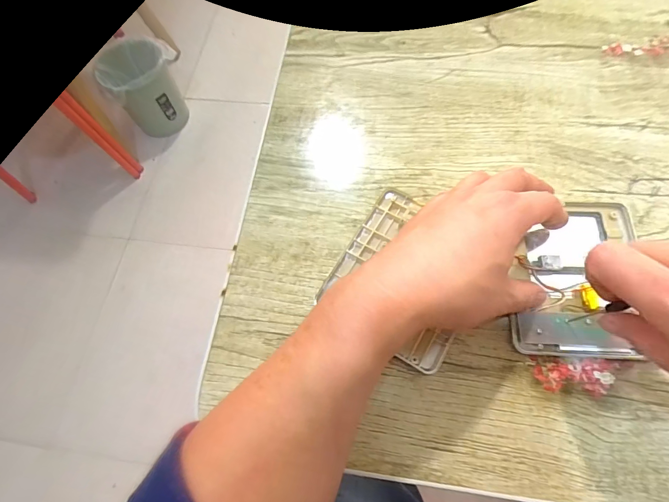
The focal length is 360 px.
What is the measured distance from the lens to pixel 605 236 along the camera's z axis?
0.961 ft

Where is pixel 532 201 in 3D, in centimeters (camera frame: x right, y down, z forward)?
(12.7, -3.2, 23.1)

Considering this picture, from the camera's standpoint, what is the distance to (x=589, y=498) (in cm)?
22.7

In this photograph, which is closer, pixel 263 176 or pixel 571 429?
pixel 571 429

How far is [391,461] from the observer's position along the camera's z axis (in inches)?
9.61

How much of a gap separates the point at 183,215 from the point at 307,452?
47.61 inches

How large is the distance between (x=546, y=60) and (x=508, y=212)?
262 millimetres

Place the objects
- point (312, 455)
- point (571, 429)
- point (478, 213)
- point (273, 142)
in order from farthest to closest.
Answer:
point (273, 142) → point (571, 429) → point (478, 213) → point (312, 455)

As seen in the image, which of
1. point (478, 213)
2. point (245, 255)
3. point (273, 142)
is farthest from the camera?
point (273, 142)

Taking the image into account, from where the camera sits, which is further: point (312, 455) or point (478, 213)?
point (478, 213)

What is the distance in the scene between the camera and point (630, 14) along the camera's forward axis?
395 millimetres

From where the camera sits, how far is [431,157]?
33.7 centimetres

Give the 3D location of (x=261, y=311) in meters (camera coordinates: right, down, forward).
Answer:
(-0.058, 0.048, 0.286)

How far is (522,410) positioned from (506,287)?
0.313ft

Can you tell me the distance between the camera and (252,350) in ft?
0.891

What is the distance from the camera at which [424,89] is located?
14.46 inches

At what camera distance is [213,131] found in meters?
1.303

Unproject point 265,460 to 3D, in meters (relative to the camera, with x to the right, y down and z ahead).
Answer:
(-0.034, 0.105, 0.180)

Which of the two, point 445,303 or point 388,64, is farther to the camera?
point 388,64

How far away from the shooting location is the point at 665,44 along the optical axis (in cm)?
37.4

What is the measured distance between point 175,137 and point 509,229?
4.340ft

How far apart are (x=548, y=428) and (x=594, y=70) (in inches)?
13.77

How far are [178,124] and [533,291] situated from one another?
133.8cm
